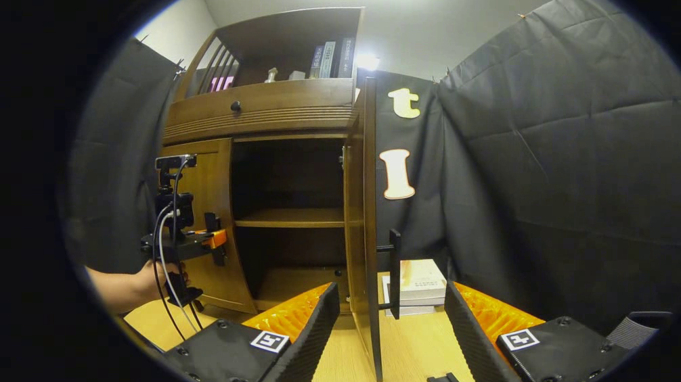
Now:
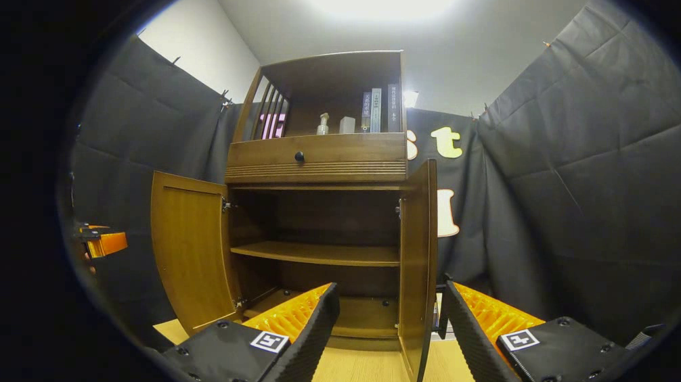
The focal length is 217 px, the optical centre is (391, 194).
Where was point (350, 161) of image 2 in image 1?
[290, 108]
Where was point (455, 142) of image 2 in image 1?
[413, 103]
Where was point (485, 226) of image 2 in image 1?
[442, 189]
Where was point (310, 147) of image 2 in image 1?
[249, 96]
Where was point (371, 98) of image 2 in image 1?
[323, 50]
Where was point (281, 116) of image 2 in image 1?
[231, 78]
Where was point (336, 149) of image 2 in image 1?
[276, 96]
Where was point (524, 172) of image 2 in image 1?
[484, 134]
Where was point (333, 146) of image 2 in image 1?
[273, 93]
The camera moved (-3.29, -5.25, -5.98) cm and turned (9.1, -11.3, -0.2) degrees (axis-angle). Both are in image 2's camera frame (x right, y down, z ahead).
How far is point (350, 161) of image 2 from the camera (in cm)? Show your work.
In image 1: (290, 108)
Lens distortion: too large to triangulate
Depth ≈ 54.6 cm
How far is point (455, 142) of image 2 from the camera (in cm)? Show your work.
In image 1: (413, 103)
Lens distortion: too large to triangulate
Depth ≈ 139.3 cm
